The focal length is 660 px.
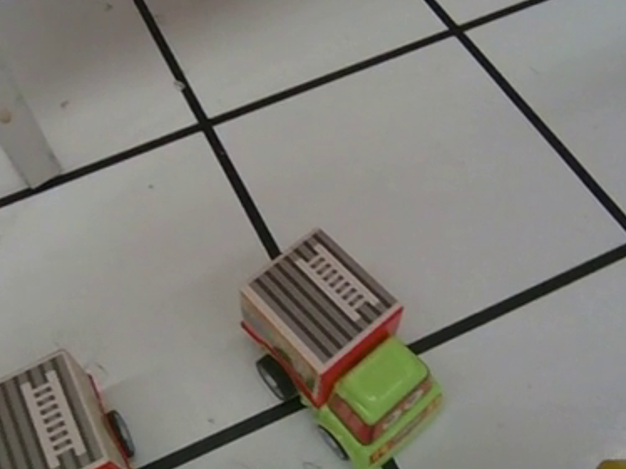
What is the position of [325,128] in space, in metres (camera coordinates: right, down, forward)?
(0.004, -0.036, 0.226)

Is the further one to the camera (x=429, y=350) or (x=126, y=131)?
(x=126, y=131)

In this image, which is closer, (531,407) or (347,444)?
(347,444)

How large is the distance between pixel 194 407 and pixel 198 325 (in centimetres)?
2.4

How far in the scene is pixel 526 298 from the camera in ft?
0.639

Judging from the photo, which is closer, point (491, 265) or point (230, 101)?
point (491, 265)

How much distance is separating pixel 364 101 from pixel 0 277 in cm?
13.2

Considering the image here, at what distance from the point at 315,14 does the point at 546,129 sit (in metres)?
0.094

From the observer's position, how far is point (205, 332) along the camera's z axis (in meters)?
0.186

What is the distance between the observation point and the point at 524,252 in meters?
0.203

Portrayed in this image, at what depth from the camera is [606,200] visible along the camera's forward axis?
0.213m

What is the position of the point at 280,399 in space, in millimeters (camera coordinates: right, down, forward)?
(-9, 44, 174)

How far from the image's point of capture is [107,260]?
0.648 feet

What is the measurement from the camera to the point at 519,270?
7.86 inches

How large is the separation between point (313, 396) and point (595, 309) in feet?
0.291

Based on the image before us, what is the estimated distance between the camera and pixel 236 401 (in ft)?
0.579

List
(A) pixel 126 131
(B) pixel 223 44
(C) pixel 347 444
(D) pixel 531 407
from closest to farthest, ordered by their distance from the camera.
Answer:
(C) pixel 347 444 < (D) pixel 531 407 < (A) pixel 126 131 < (B) pixel 223 44

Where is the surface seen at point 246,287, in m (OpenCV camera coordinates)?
(-0.016, 0.012, 0.154)

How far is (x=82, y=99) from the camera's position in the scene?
230 millimetres

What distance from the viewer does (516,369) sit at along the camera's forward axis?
18.4 centimetres

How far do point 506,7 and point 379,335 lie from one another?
0.161m

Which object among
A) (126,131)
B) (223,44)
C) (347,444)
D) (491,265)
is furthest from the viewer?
(223,44)

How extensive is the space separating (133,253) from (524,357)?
11.7cm
